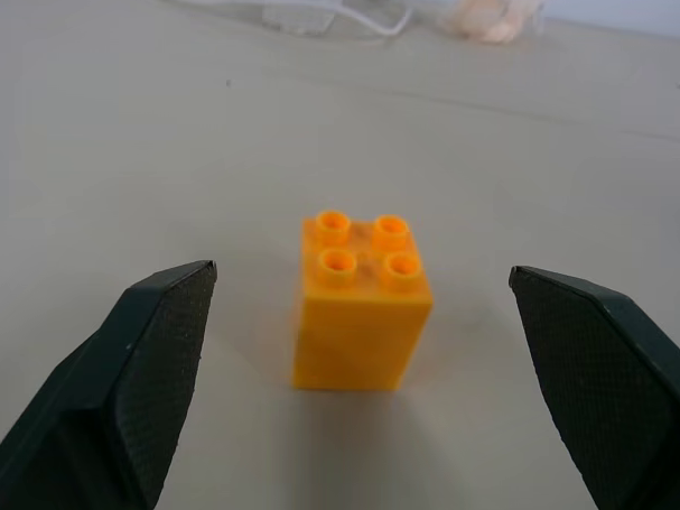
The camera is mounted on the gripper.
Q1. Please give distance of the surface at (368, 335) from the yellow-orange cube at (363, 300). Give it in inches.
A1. Around 0.5 in.

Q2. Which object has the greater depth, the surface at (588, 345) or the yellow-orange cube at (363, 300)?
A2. The yellow-orange cube at (363, 300) is further away.

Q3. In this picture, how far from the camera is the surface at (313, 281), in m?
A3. Roughly 0.107 m.

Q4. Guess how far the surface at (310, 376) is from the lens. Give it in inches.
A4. Depth: 4.8 in.

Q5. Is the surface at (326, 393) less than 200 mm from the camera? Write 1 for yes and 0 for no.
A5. 1

